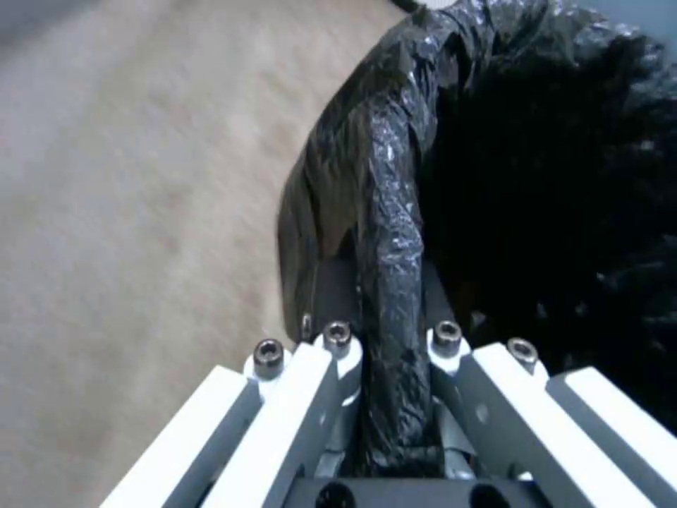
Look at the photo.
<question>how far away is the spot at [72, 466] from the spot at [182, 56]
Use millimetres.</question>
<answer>Best guess: 583 mm.</answer>
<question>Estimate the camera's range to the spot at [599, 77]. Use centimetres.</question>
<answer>Roughly 15.4 cm from the viewpoint.</answer>
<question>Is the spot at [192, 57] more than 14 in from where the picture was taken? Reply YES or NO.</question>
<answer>YES</answer>
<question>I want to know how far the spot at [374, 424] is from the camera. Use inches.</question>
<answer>The depth is 3.5 in.</answer>
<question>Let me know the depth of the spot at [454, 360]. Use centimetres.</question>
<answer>Depth: 8.9 cm.</answer>
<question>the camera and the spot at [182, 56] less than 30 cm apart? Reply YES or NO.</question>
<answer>NO</answer>
